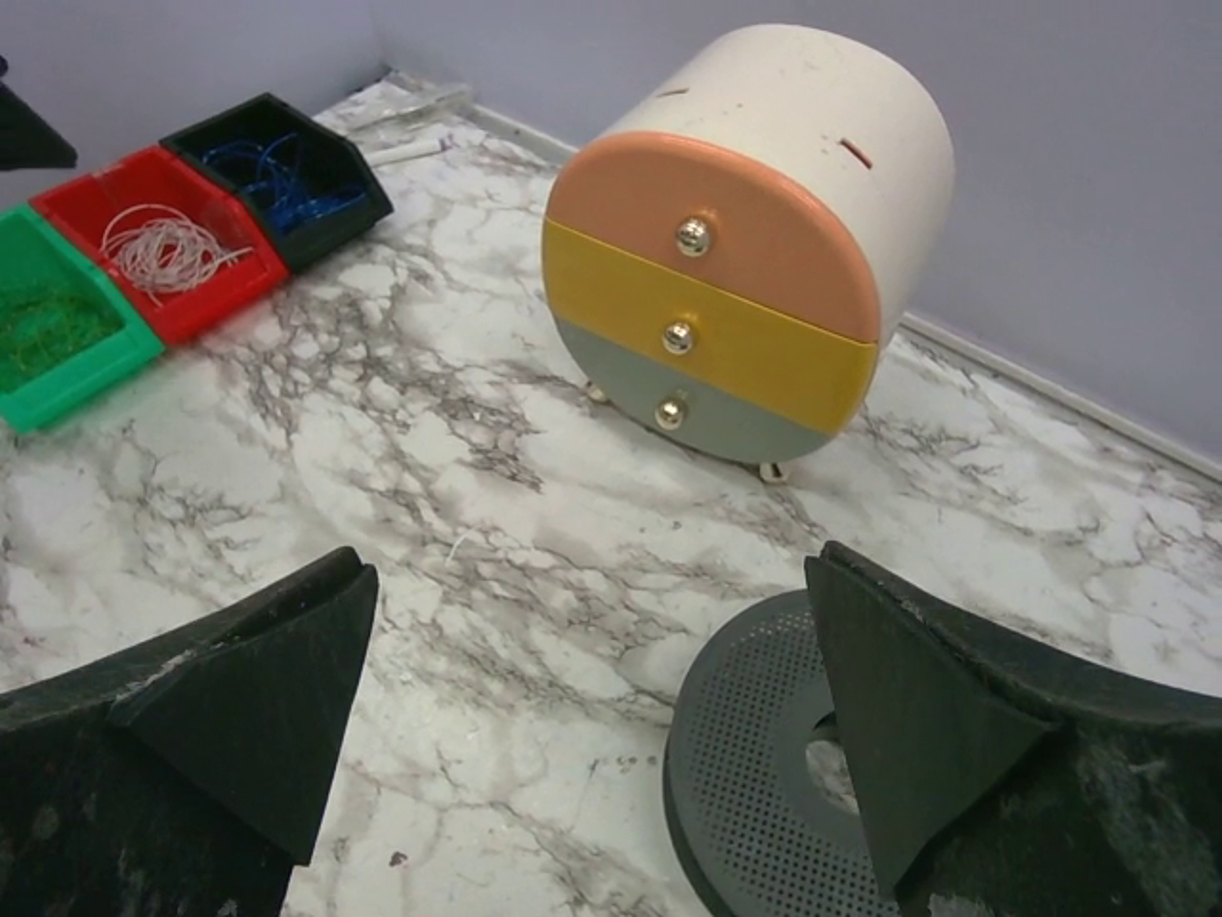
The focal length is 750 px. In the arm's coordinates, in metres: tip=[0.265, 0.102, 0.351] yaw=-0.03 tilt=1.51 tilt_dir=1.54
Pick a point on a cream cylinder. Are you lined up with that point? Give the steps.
Cream cylinder: at (812, 104)
Going straight down, the gripper lands at: (592, 860)
Error right in the picture ≈ 0.120 m
Error up in the picture ≈ 0.338 m
Picture right, in the arm's axes = (cos(yaw), sin(yaw)) = (cos(-0.03), sin(-0.03)) = (1.000, -0.030)
Picture up, in the arm's axes = (-sin(yaw), cos(yaw)) = (0.030, 1.000)
Move = error right × picture right + error up × picture up = 0.120 × (1.000, -0.030) + 0.338 × (0.030, 1.000) = (0.130, 0.334) m
Target = tip + move = (0.265, 0.102) + (0.130, 0.334) = (0.395, 0.436) m
Distance to move = √(0.130² + 0.334²) = 0.358 m
Lined up (within 0.02 m)? 0.358 ≥ 0.02, so no
